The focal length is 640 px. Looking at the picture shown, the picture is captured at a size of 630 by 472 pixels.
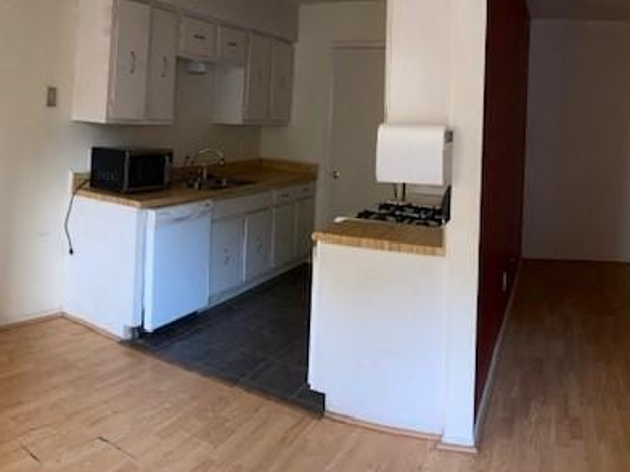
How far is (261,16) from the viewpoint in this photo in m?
5.20

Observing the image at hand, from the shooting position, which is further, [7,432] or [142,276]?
[142,276]

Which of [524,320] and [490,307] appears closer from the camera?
[490,307]

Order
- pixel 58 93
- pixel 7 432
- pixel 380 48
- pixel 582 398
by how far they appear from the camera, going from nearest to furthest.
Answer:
pixel 7 432 → pixel 582 398 → pixel 58 93 → pixel 380 48

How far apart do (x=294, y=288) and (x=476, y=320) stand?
2.60 m

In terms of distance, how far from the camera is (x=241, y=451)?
2586 millimetres

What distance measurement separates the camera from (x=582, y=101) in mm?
6513

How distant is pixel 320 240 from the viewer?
290 cm

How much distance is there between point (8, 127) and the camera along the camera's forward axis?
3671 mm

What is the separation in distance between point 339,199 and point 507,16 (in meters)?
2.62

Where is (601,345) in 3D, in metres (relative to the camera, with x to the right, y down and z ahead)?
(1.79, 0.69, 4.12)

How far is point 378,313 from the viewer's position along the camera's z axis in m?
2.81

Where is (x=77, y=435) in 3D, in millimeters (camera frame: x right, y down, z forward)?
(-982, 827, 2628)

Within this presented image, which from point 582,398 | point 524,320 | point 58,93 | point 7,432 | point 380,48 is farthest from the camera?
point 380,48

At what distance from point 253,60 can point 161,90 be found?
1.25 m

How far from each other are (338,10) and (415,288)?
369cm

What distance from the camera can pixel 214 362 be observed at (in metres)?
3.51

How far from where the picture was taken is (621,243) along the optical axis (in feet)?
21.9

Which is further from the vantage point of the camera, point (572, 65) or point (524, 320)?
point (572, 65)

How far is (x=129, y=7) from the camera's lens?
3836 mm

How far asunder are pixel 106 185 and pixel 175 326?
992mm

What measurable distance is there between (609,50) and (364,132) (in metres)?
2.67

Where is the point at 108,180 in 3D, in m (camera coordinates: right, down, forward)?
(-1.28, -0.34, 3.93)
